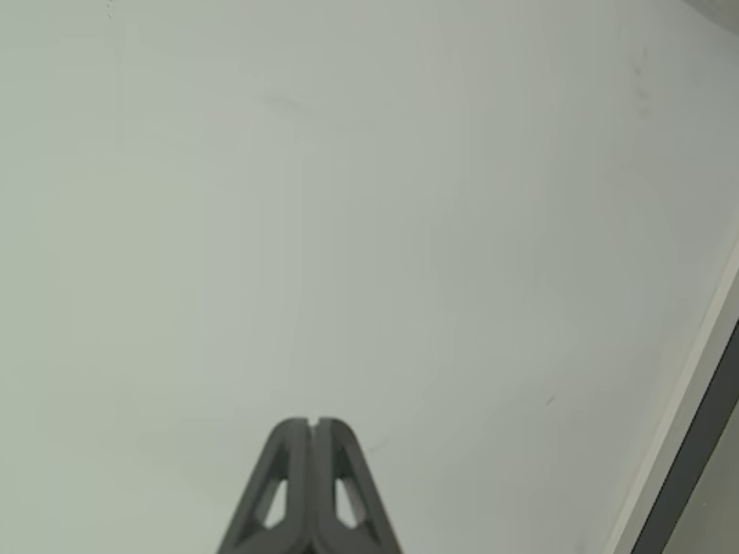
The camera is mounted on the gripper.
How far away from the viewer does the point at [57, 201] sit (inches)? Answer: Around 21.7 in.
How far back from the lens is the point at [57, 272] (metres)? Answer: Around 0.571 m.
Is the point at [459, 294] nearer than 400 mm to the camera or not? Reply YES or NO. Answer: NO.
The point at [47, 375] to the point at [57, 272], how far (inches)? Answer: Around 4.1 in.
